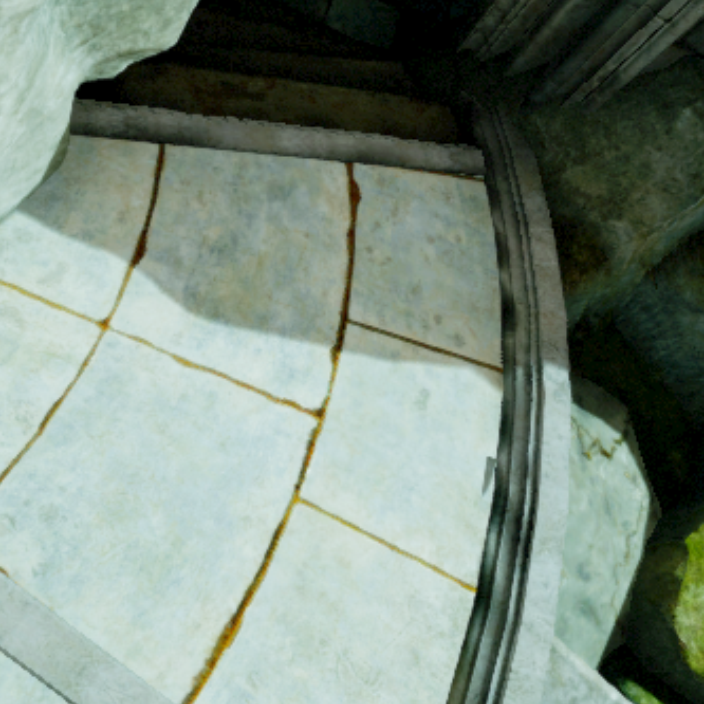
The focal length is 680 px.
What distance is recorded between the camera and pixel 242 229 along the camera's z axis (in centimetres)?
453

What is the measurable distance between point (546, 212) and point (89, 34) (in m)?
3.82

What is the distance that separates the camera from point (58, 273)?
3.92 metres

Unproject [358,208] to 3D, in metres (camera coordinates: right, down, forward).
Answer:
(0.04, -1.10, 4.99)

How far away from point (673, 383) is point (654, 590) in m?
1.84

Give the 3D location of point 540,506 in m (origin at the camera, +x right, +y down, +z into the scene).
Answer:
(1.18, 0.94, 4.55)

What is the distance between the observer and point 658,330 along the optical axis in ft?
20.7

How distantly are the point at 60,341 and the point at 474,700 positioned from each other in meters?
3.07

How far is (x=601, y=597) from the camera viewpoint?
5.55 metres

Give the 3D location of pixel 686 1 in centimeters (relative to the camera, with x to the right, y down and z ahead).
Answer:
(229, -243, 450)

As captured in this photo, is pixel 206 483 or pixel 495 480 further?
pixel 495 480

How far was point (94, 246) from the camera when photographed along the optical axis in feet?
13.3

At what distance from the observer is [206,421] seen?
13.2 ft

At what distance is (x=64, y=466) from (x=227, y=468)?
0.89m

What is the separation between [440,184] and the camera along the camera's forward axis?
5.41 m

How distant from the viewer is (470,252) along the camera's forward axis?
5293mm

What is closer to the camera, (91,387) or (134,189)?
(91,387)

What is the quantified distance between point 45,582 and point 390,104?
436 cm

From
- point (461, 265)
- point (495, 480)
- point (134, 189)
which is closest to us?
point (134, 189)

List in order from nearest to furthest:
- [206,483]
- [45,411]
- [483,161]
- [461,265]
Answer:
[45,411], [206,483], [461,265], [483,161]

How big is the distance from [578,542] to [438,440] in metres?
1.64

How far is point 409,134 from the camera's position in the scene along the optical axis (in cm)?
562

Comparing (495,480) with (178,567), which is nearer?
(178,567)
